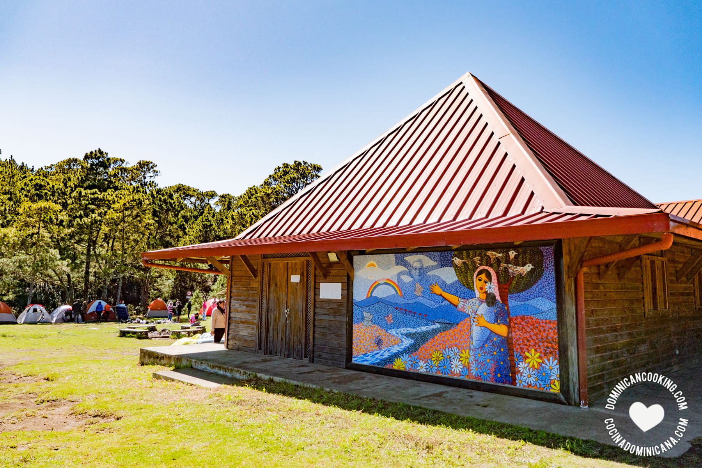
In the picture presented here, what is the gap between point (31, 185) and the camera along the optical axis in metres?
31.5

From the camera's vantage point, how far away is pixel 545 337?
21.3ft

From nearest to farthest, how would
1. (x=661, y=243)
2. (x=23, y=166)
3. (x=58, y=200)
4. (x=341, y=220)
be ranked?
1. (x=661, y=243)
2. (x=341, y=220)
3. (x=58, y=200)
4. (x=23, y=166)

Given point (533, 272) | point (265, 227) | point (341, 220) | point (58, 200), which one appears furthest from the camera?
point (58, 200)

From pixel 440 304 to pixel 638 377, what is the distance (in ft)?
12.7

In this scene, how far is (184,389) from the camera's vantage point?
7754mm

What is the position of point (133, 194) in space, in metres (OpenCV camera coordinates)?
(-15.51, -2.80, 31.41)

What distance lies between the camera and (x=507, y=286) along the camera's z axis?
22.7 ft

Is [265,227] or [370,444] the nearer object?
[370,444]

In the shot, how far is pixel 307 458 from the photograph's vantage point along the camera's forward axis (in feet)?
14.3

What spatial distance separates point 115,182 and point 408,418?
41.8 m

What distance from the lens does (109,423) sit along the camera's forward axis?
576 cm

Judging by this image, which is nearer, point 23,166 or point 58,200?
point 58,200

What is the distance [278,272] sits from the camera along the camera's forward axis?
10.8 metres

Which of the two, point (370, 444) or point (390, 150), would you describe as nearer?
point (370, 444)

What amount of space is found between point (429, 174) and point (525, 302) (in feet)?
11.8

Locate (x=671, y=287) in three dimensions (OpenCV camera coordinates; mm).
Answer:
(7239, 1212, 9930)

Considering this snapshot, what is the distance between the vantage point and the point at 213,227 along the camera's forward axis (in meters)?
36.2

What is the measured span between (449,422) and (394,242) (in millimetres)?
2657

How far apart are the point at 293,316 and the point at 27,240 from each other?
24916 mm

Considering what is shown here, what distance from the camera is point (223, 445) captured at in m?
4.70

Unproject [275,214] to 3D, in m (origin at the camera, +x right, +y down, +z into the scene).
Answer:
(-2.13, -0.55, 12.48)

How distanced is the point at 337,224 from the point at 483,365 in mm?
4309
